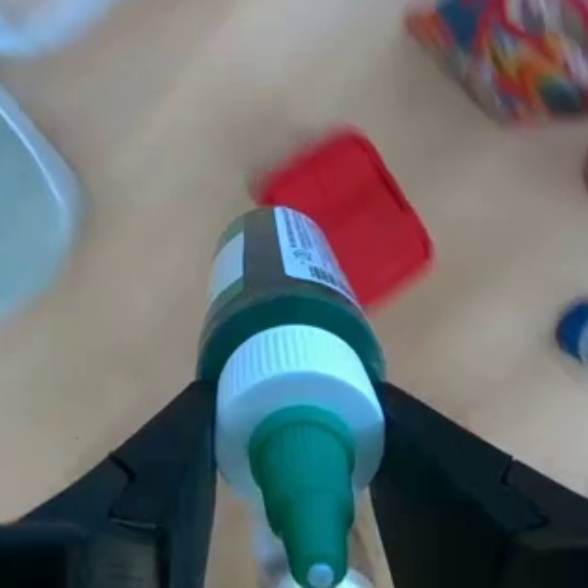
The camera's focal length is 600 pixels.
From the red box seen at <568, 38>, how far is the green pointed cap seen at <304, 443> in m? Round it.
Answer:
0.19 m
